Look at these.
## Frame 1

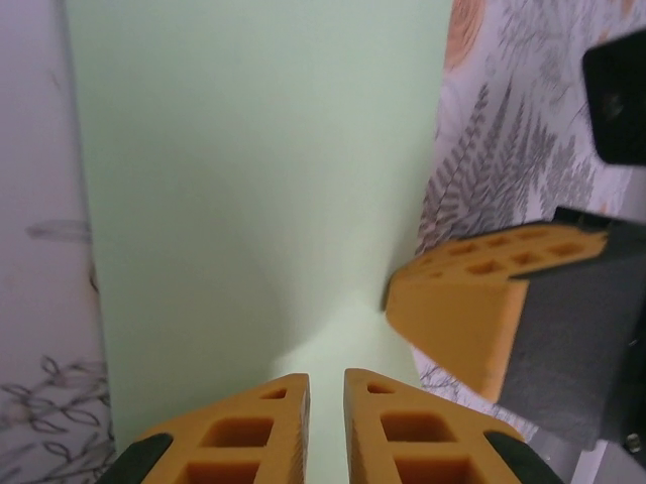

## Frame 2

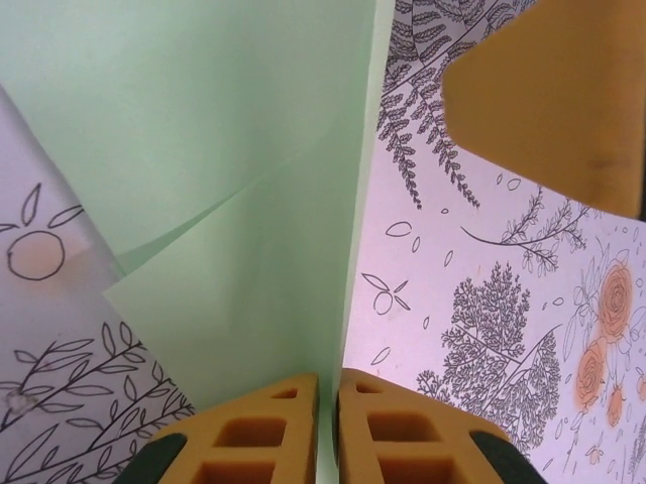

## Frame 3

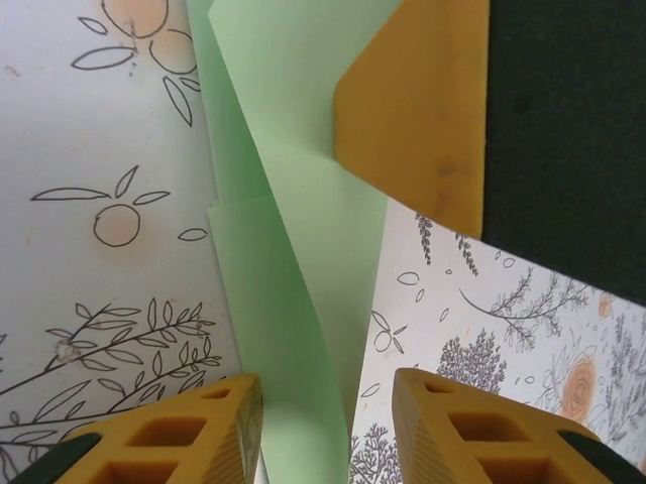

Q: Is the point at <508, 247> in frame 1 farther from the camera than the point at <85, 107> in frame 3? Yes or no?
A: yes
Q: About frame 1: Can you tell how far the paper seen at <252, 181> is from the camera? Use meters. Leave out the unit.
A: 0.079
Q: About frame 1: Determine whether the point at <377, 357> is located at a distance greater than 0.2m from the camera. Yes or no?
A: no
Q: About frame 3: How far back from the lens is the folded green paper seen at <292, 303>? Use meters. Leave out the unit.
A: 0.092
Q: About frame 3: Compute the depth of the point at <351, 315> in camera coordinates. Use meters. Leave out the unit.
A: 0.093
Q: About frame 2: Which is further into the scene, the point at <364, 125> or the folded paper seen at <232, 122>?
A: point at <364, 125>
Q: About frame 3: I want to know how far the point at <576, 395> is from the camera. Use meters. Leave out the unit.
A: 0.210
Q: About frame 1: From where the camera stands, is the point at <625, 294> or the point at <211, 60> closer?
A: point at <211, 60>
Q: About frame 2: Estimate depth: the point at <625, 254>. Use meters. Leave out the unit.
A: 0.203
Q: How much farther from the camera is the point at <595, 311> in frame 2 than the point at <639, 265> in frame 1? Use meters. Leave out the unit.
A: 0.089
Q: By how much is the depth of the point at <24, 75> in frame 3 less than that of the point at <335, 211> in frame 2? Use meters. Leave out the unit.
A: 0.032
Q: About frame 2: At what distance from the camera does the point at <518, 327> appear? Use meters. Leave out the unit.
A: 0.150
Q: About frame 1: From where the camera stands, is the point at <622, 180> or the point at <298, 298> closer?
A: point at <298, 298>
